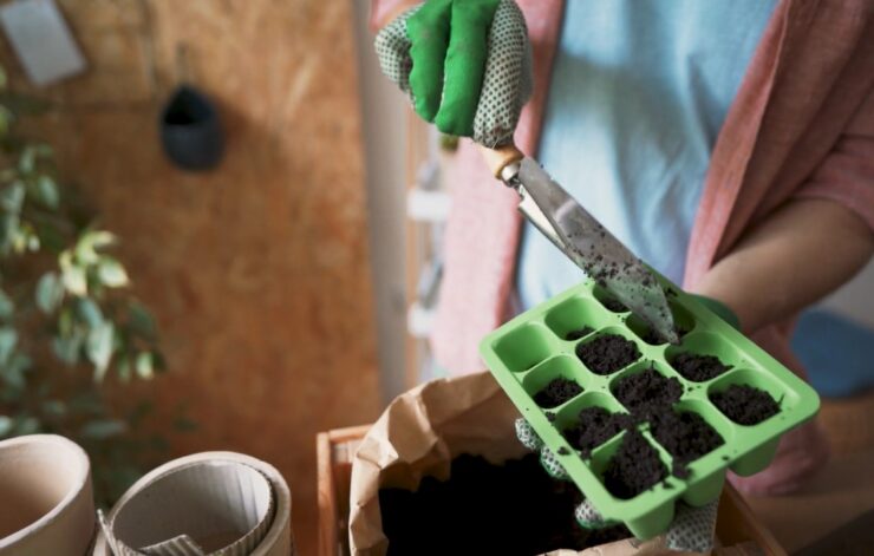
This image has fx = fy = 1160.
the spot at (729,195) depth estimate - 0.790m
the hanging black pot at (191,130) depth - 1.312m
greater camera distance (the spot at (819,28), the garden trowel at (582,237)) - The spot at (819,28)
camera-to-green seed tray at (706,335) distance - 0.653m
Euclidean the spot at (729,195)–the garden trowel at (582,237) - 0.186m
distance between the hanging black pot at (191,130) and the green seed tray at (706,335) - 0.811m
distance the spot at (193,87) to the spot at (819,28) - 0.784m
